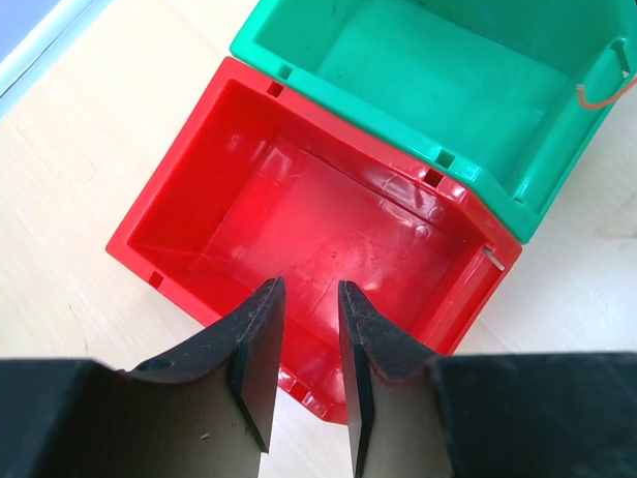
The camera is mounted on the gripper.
**Distance of the point at column 570, row 60 from the lens?**
22.9cm.

**Distance of the point at column 538, row 215 from the lens?**
20.4cm.

**Distance of the point at column 412, row 255 from the lens?**
24.9cm.

**Distance of the point at column 60, row 389 from the lens?**
3.3cm.

**Distance of the point at column 489, row 310 from the lens?**
23.8cm.

**Distance of the point at column 350, row 114 from the lens?**
18.8cm.

**Determine the distance from the point at column 570, row 60 to the point at column 238, row 54.**
18.8cm.

